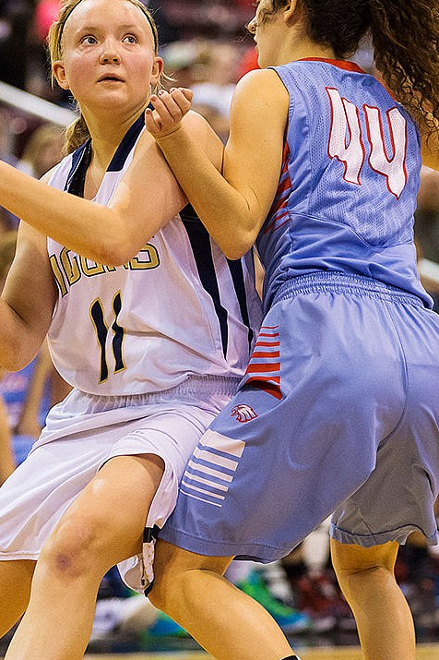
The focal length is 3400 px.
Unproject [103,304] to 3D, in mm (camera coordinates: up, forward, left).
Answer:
(48, 6289, 214)

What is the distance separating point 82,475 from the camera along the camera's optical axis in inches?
238

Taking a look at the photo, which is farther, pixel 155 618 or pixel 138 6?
pixel 155 618

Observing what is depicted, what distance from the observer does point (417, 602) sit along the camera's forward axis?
13.7m

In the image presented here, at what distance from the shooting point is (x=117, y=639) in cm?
1295

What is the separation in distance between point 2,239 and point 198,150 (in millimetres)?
7908

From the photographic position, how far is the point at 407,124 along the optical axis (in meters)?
6.28

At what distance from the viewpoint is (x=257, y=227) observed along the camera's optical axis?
595 centimetres

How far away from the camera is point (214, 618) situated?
5.72 meters

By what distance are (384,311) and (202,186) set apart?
0.39 metres

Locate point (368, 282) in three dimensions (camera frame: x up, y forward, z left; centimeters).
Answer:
(8, 596, -26)

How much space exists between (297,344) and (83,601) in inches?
22.3

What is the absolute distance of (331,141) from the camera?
6036 millimetres

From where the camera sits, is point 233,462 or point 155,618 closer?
point 233,462

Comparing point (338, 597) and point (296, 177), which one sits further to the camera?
point (338, 597)

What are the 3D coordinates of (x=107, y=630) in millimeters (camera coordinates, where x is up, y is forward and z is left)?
(-1167, 13174, 435)

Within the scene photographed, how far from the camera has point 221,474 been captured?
18.7 ft

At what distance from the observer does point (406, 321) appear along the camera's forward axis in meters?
5.94

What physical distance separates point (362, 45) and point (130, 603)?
6502 millimetres

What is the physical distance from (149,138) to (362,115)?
1.27 feet

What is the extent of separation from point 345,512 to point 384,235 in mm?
550
